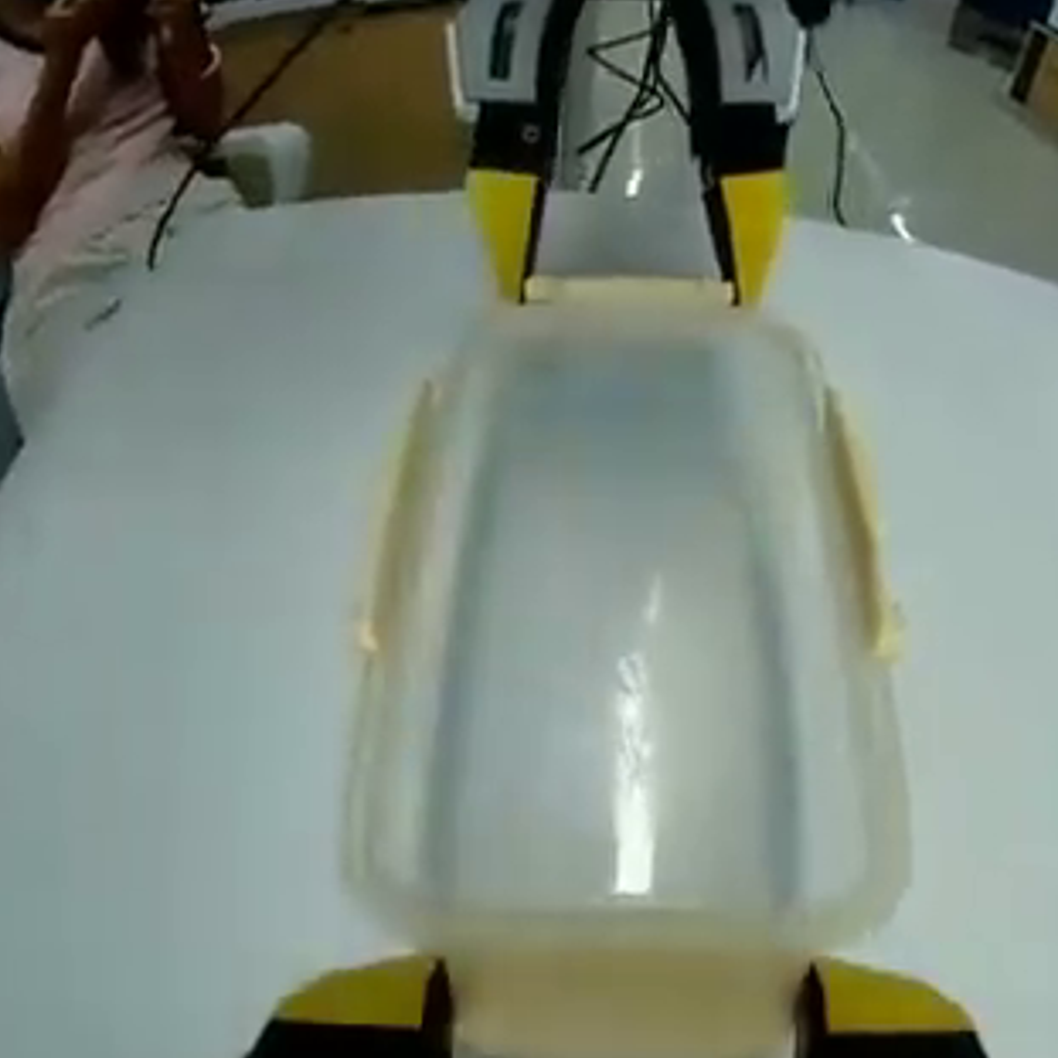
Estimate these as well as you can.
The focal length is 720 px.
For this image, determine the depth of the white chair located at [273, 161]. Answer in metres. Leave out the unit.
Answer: 0.716
